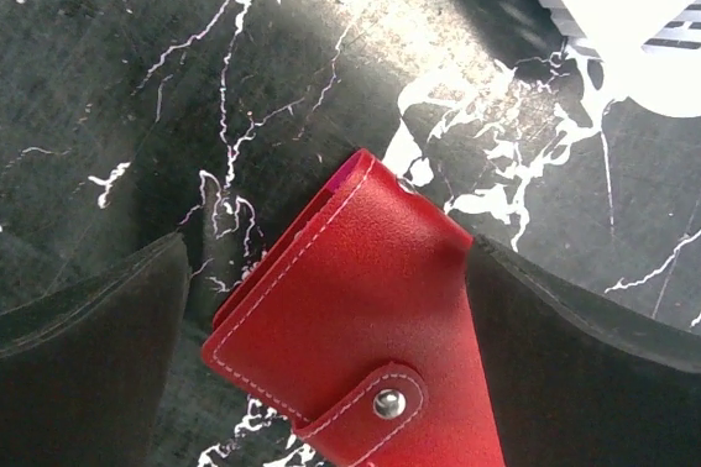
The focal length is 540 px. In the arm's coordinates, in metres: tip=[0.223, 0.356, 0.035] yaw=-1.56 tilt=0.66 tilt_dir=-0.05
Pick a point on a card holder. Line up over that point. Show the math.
Card holder: pixel (351, 331)
Going straight down, the gripper lands at: (325, 244)
Error right in the image ≈ 0.007 m
Error up in the image ≈ -0.026 m
Image right, in the arm's axes = (cos(yaw), sin(yaw)) = (cos(-1.56), sin(-1.56)) = (0.011, -1.000)
Image up, in the arm's axes = (-sin(yaw), cos(yaw)) = (1.000, 0.011)
Move = error right × image right + error up × image up = 0.007 × (0.011, -1.000) + (-0.026) × (1.000, 0.011) = (-0.026, -0.007) m
Goal = tip + move = (0.223, 0.356) + (-0.026, -0.007) = (0.197, 0.349) m
Length of the move = √((-0.026)² + (-0.007)²) = 0.027 m
Already lined up (within 0.02 m)? 0.027 ≥ 0.02, so no
